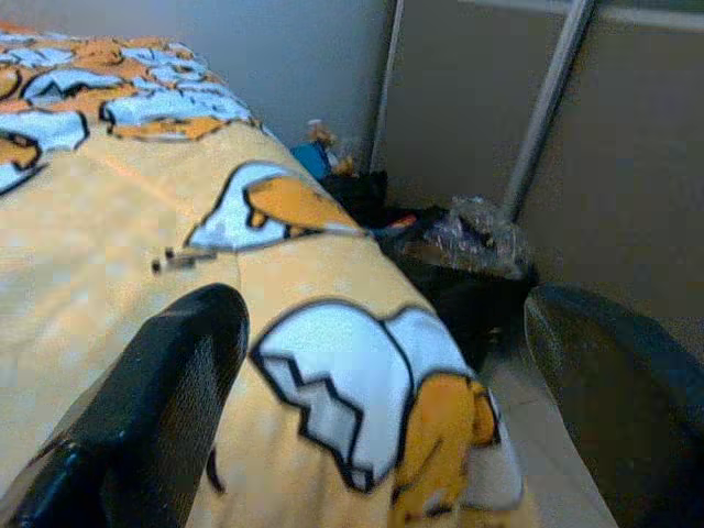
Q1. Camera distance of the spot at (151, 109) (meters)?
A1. I'd say 0.578 m.

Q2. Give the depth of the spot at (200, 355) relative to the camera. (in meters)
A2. Maybe 0.076 m.

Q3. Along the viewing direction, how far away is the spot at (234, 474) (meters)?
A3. 0.230 m.

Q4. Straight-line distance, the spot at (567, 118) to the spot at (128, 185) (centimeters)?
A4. roughly 86.6 cm

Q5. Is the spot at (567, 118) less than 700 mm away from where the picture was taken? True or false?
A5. False

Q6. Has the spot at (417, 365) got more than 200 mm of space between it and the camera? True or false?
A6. True

